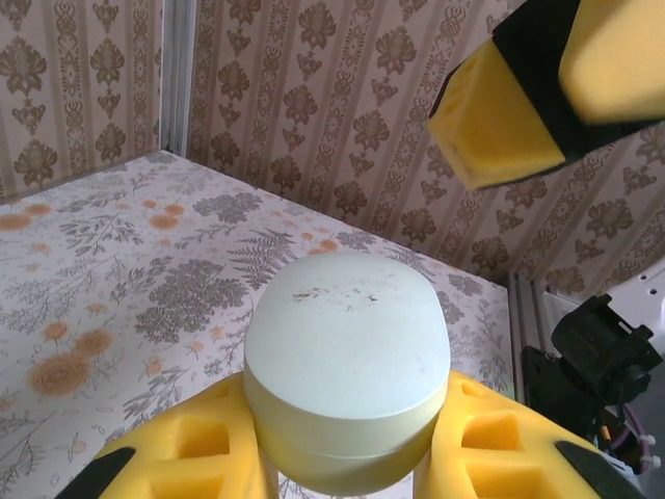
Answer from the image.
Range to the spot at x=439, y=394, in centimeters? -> Somewhere near 7 cm.
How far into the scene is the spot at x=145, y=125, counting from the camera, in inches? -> Approximately 31 in.
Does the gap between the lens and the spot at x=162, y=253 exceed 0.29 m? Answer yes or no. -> yes
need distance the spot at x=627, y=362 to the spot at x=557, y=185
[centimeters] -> Straight line: 36 cm.
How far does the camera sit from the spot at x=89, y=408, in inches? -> Somewhere near 14 in.
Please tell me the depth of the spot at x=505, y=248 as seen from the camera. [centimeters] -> 73 cm, roughly.
